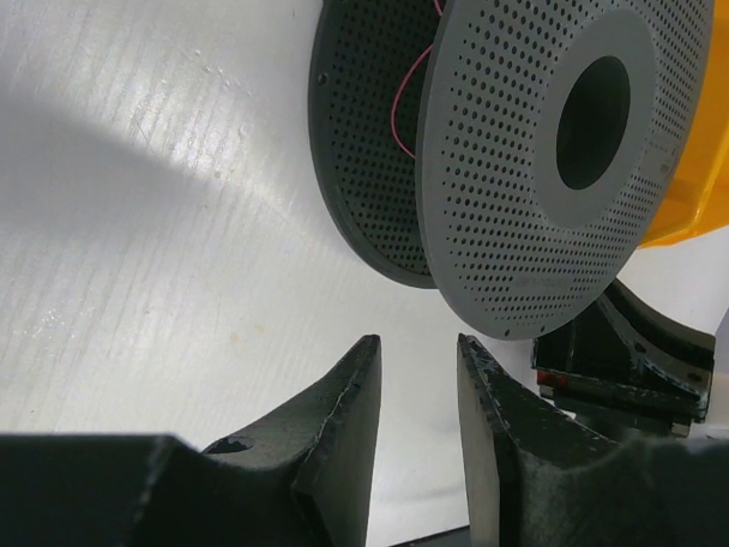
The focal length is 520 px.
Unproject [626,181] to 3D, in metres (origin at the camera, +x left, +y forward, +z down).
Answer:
(-0.129, 0.244, -0.046)

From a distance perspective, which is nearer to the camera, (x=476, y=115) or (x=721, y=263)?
(x=476, y=115)

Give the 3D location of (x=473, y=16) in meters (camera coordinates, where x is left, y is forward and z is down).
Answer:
(-0.032, 0.151, -0.076)

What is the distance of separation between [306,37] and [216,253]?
0.285ft

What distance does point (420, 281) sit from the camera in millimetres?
274

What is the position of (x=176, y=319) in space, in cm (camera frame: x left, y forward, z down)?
(7.0, 20.7, 1.8)

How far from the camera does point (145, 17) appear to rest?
165 millimetres

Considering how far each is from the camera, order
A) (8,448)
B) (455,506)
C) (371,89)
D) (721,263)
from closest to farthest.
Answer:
1. (8,448)
2. (371,89)
3. (455,506)
4. (721,263)

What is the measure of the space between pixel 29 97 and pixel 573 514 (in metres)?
0.174

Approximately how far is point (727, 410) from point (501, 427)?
0.293 metres

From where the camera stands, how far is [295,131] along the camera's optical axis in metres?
0.207

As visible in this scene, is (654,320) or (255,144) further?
(654,320)

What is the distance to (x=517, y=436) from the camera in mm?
74

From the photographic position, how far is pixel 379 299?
10.48 inches

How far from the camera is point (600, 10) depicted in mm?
184

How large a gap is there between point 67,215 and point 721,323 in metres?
0.890

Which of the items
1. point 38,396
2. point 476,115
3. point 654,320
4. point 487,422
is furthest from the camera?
point 654,320

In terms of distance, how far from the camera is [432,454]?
1.150 feet

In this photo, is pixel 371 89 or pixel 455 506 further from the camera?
pixel 455 506

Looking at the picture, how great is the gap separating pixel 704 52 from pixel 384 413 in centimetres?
25.7

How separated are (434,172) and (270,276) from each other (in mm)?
92

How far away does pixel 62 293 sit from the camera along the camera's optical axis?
18.1cm

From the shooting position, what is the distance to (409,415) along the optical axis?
1.041 ft
